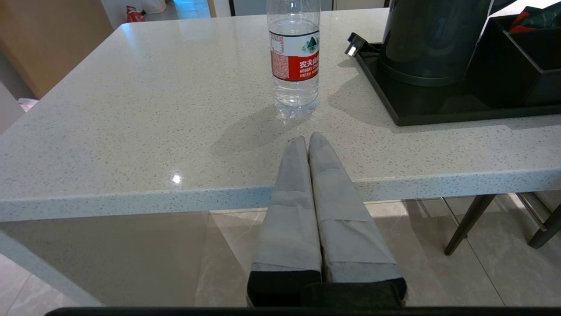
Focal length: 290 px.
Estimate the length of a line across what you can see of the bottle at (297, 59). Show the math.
Physical size ~ 6.0 cm
Edge pixels: (271, 59), (318, 59)
Size in the image = 318 - 271 = 47 px
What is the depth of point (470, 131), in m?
0.38
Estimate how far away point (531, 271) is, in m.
1.14
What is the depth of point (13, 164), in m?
0.37
